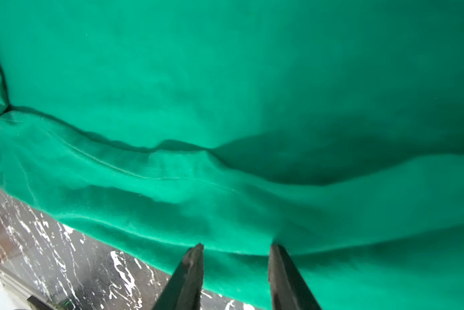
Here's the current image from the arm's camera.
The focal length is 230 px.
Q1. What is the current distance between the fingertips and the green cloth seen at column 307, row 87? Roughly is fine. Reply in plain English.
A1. The gap between the jaw tips and the green cloth seen at column 307, row 87 is about 7 cm.

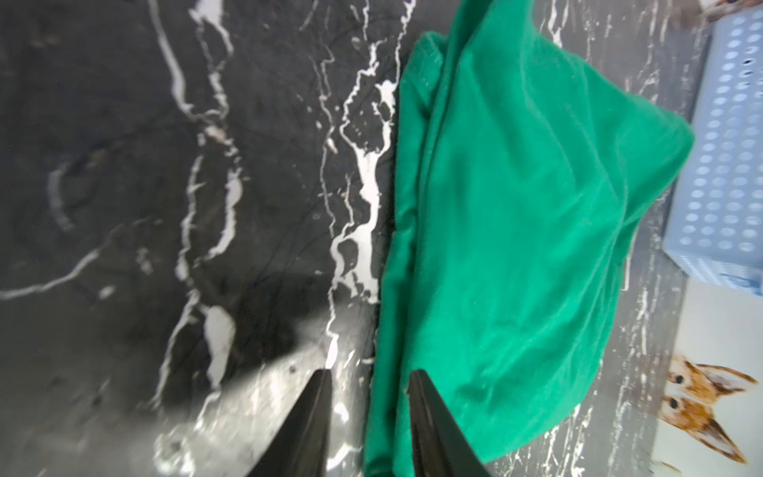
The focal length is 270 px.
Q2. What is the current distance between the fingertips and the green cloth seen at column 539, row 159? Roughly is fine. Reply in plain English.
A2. The gap between the jaw tips and the green cloth seen at column 539, row 159 is about 12 cm.

